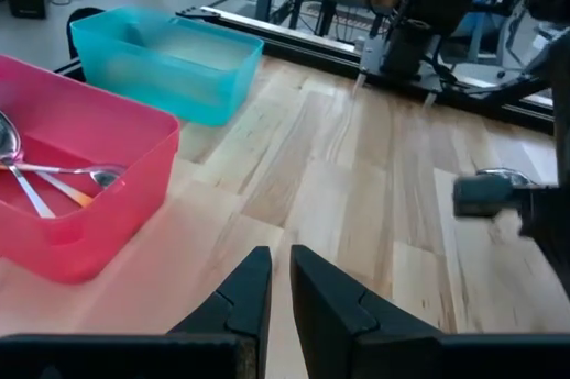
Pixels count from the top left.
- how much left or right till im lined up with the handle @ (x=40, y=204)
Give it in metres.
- left by 0.16 m
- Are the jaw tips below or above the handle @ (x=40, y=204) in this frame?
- below
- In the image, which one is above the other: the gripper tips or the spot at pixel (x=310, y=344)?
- the gripper tips
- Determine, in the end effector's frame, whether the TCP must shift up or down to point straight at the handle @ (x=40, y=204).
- down
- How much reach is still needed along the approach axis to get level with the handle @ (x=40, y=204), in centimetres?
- around 14 cm
